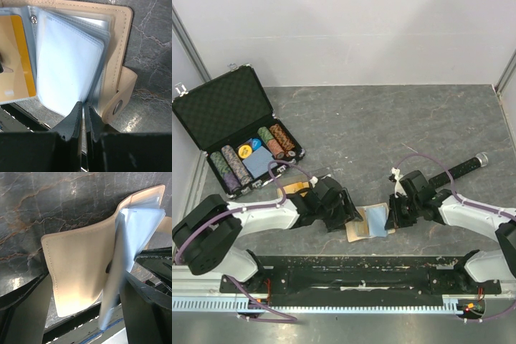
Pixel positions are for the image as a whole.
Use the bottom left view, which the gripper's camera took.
Q1. Lateral offset, tool tip to the tan cover at [79, 264]? (in cm) Use signs: + is right.
A1. -0.5

Q2. Along the approach vector, what's the offset from the TCP to the tan cover at [79, 264]? (in cm)
A2. 0.7

